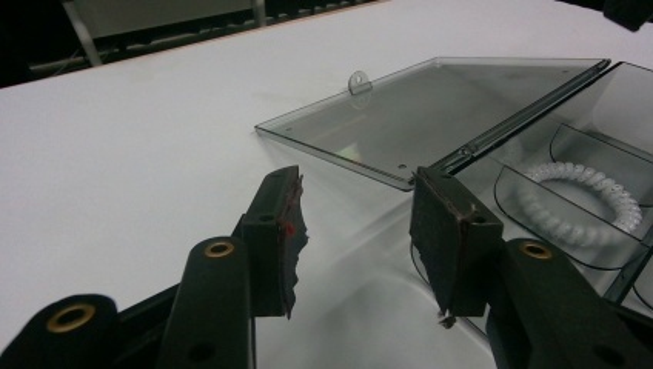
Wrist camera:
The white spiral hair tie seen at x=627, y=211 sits 15.3 cm from the camera.
